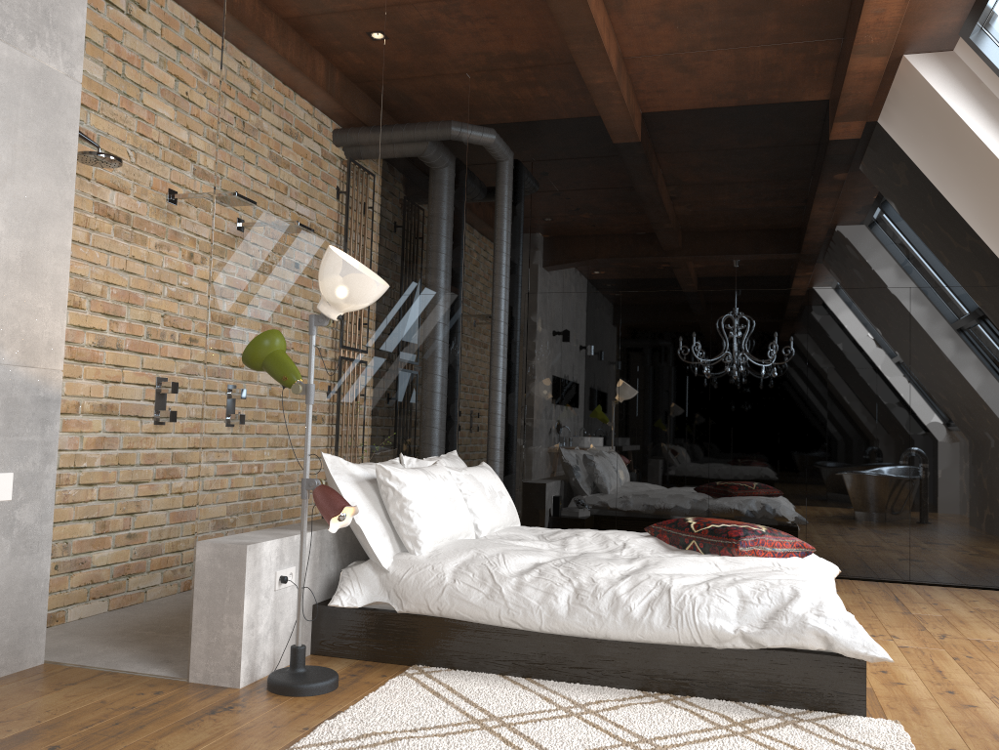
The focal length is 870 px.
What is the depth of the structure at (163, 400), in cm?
449.8
